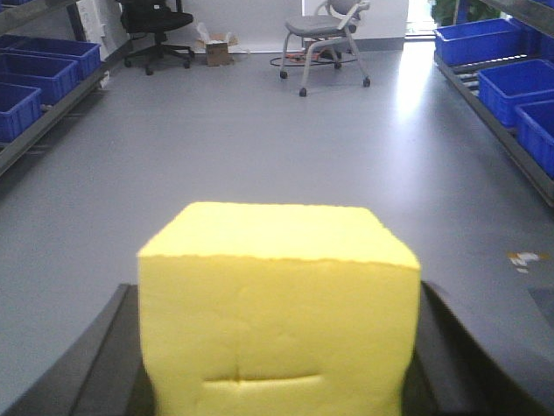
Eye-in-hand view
how far apart the surface at [263, 74] and the surface at [457, 62]
[metres] Number only. Answer: 1.45
Of the two, the surface at [416, 178] and the surface at [486, 28], which one is farther back? Answer: surface at [486, 28]
Say which is more distant from the camera: the surface at [220, 339] or the surface at [457, 62]. Answer: surface at [457, 62]
Is the distance from the camera to the surface at [354, 146] greater than the distance to the surface at [241, 386]? Reply YES or NO. Answer: YES
Let me check the distance from the surface at [416, 178] to the surface at [354, 146]. [metres] Number only. Answer: 0.43
What distance is the surface at [263, 74] from the camera at, in metres? Number only. Answer: 3.48
